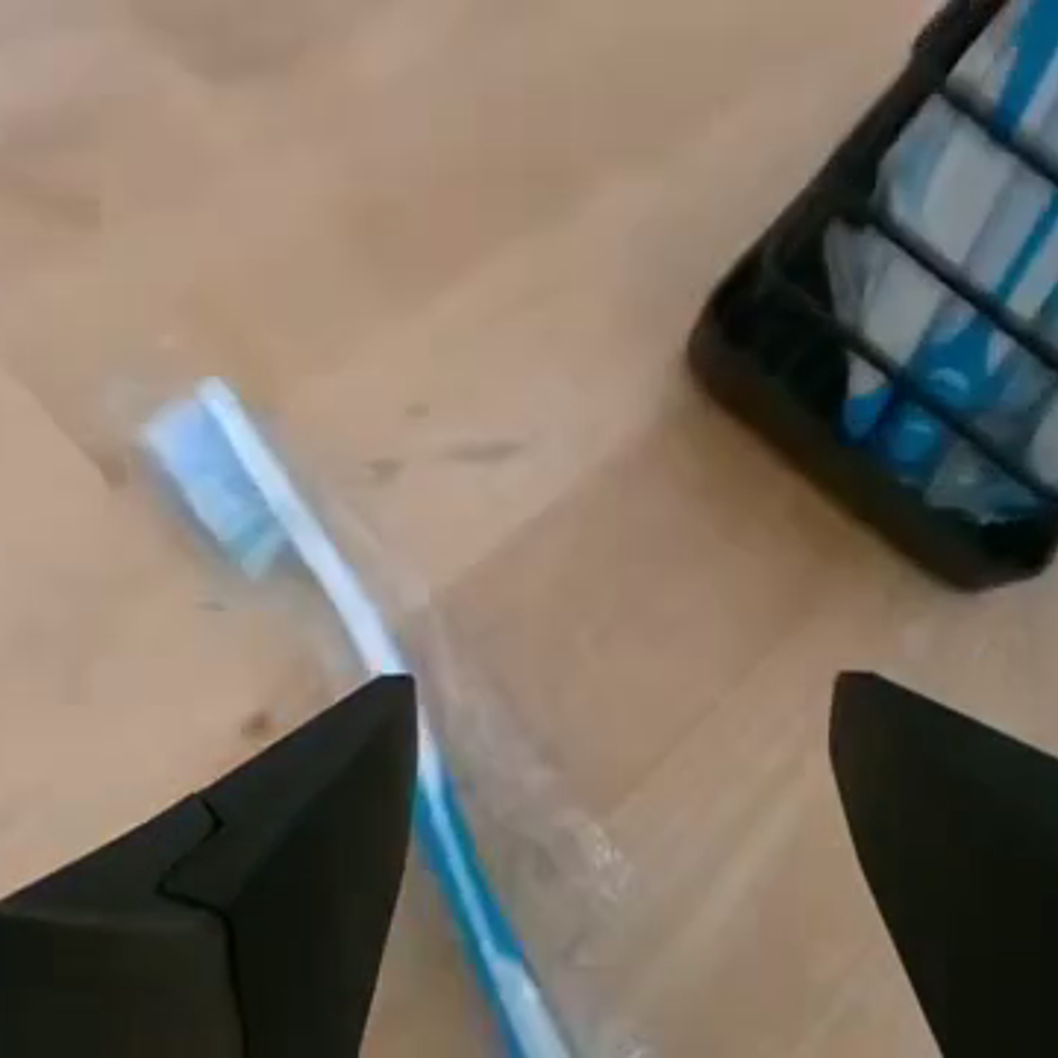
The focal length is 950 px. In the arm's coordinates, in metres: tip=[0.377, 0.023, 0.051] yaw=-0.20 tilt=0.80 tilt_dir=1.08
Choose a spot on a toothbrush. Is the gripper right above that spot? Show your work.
Toothbrush: pixel (207, 445)
Spot straight below the gripper: (499, 782)
Gap right in the image ≈ -0.053 m
Gap up in the image ≈ 0.055 m
Image right, in the arm's axes = (cos(yaw), sin(yaw)) = (cos(-0.20), sin(-0.20)) = (0.980, -0.199)
Image up, in the arm's axes = (-sin(yaw), cos(yaw)) = (0.199, 0.980)
Move = gap right × image right + gap up × image up = -0.053 × (0.980, -0.199) + 0.055 × (0.199, 0.980) = (-0.041, 0.064) m
New position = tip + move = (0.377, 0.023) + (-0.041, 0.064) = (0.336, 0.087) m
Length of the move = √((-0.041)² + 0.064²) = 0.076 m
Lined up (within 0.02 m)? 0.076 ≥ 0.02, so no
